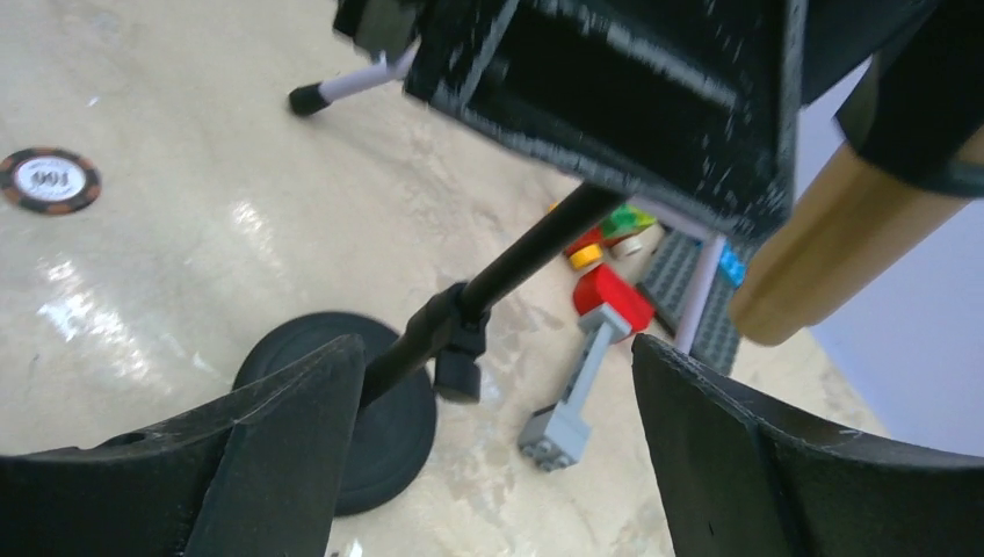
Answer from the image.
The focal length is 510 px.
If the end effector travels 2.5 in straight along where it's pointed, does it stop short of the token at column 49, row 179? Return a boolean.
True
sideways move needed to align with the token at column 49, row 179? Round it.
23 cm left.
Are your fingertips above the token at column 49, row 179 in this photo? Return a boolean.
False.
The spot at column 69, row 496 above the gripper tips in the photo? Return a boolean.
False.
